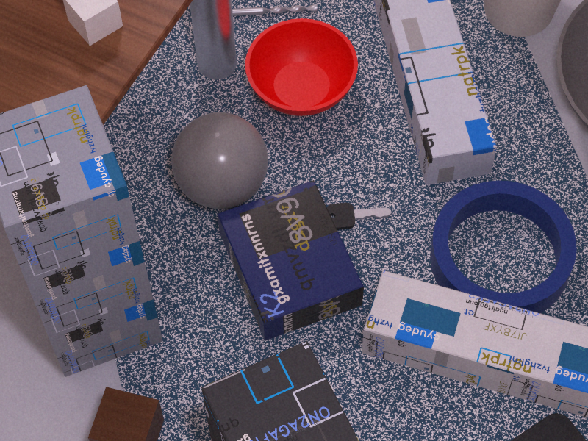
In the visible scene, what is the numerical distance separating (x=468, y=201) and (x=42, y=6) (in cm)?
31.3

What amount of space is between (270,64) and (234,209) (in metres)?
0.14

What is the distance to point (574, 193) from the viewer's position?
3.198ft

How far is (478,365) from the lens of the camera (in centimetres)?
87.7

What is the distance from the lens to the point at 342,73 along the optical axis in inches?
39.83

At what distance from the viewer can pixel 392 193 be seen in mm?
976

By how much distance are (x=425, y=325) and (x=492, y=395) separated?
6.8 cm

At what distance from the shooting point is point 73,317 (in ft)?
2.77

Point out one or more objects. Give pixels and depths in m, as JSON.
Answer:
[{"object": "block", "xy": [93, 18], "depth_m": 0.841}]

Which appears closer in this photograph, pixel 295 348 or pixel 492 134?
pixel 295 348

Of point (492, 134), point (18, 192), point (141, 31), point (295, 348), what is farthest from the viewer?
point (492, 134)

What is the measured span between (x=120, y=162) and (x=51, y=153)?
24.1 centimetres

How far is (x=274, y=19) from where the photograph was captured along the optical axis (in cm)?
105.1

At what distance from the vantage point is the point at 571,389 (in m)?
0.86

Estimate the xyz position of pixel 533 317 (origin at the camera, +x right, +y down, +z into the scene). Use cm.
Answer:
(15.4, 6.2, 88.6)

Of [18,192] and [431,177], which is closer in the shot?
[18,192]

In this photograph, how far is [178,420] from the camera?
0.90 metres

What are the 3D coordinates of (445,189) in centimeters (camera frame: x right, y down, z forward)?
(10.8, -2.2, 97.7)
